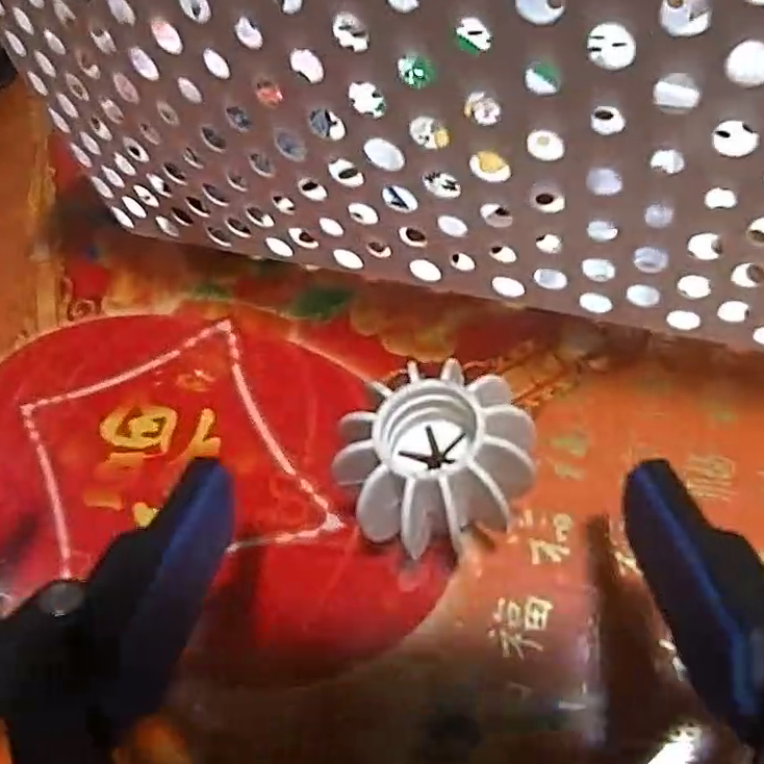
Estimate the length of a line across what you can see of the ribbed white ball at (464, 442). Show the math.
True span ≈ 3.9 cm
Edge pixels: (353, 499), (526, 412)
Apparent span = √((526 − 353)² + (499 − 412)²) = 194 px
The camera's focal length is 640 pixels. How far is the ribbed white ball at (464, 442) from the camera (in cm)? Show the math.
Distance = focal length × true span ÷ apparent span = 640 × 3.9 ÷ 194 = 12.9 cm
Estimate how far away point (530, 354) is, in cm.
17.6
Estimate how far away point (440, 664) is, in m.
0.12
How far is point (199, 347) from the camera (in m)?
0.19
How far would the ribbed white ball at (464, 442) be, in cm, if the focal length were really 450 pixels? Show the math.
Distance = focal length × true span ÷ apparent span = 450 × 3.9 ÷ 194 = 9.0 cm
